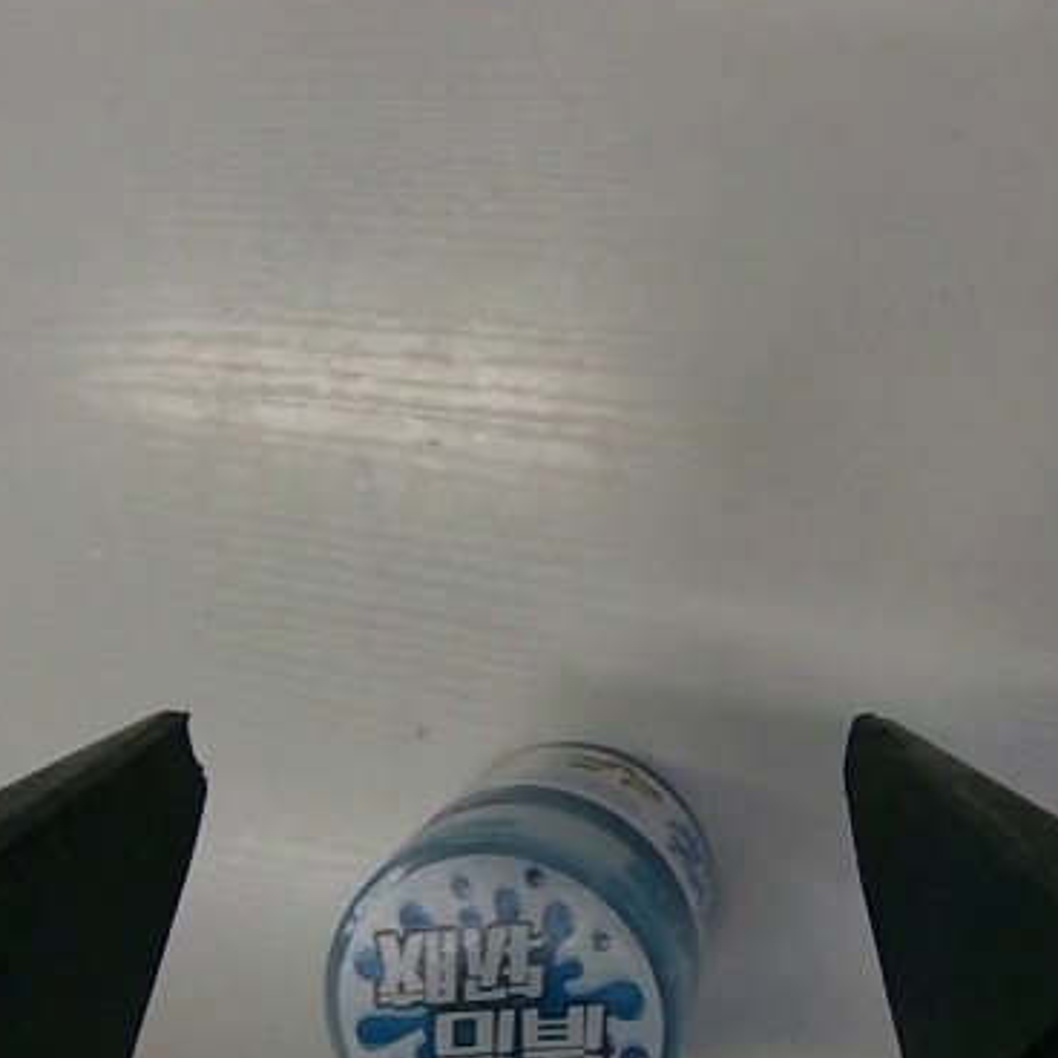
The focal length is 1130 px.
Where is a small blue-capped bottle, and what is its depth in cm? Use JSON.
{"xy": [516, 964], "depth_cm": 19.1}
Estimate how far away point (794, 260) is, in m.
0.24
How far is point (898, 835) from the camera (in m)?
0.13
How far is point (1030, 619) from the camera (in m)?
0.23
